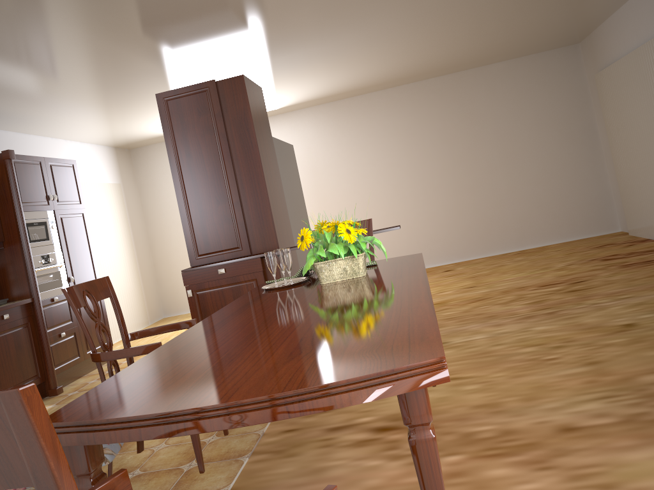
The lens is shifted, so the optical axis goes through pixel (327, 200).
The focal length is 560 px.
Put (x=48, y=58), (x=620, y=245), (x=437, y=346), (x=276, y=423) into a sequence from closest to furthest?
(x=437, y=346), (x=276, y=423), (x=48, y=58), (x=620, y=245)

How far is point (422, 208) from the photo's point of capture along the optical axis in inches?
296

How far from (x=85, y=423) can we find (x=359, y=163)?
6.78 meters

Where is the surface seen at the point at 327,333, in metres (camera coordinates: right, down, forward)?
(0.00, 0.30, 1.25)

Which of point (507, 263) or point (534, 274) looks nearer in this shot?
point (534, 274)

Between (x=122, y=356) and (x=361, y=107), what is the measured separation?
6009mm

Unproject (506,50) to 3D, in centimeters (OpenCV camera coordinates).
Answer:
(214, -178, 671)

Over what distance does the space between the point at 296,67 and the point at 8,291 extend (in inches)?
127

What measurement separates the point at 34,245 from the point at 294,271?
223 cm

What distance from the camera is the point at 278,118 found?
7.78m

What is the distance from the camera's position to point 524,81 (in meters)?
7.31

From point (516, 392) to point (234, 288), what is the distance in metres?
2.24

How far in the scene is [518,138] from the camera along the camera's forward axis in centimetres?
733

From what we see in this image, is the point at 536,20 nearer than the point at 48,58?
No

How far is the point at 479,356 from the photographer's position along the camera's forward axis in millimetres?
3331

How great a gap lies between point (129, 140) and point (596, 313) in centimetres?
589

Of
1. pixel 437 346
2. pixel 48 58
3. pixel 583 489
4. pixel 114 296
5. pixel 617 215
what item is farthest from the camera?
pixel 617 215

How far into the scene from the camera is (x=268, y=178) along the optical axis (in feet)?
14.7

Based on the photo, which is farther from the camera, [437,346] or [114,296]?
[114,296]

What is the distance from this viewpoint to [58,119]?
220 inches

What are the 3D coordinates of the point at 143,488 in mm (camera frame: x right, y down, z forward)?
(-798, 1255, 2453)

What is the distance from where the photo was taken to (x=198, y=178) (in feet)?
14.5

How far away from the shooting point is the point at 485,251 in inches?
292
